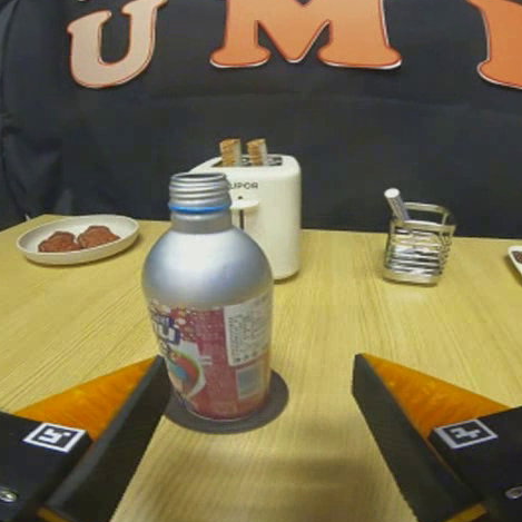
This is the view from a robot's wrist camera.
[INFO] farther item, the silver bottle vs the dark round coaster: The dark round coaster.
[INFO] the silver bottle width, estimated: 7 cm.
